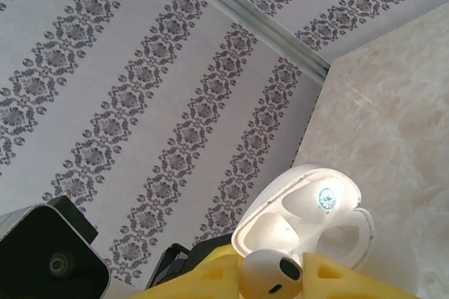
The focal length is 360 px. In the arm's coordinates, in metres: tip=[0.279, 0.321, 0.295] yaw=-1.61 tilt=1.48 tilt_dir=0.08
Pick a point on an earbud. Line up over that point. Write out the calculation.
Earbud: pixel (271, 276)
Spot straight below the gripper: (272, 275)
Gap right in the picture ≈ 0.007 m
Gap up in the picture ≈ -0.007 m
Picture right, in the arm's axes = (cos(yaw), sin(yaw)) = (cos(-1.61), sin(-1.61)) = (-0.039, -0.999)
Picture up, in the arm's axes = (-sin(yaw), cos(yaw)) = (0.999, -0.039)
Move = gap right × picture right + gap up × picture up = 0.007 × (-0.039, -0.999) + (-0.007) × (0.999, -0.039) = (-0.007, -0.007) m
New position = tip + move = (0.279, 0.321) + (-0.007, -0.007) = (0.272, 0.314) m
Distance to move = √((-0.007)² + (-0.007)²) = 0.010 m
Lined up already (within 0.02 m)? 0.010 < 0.02, so yes
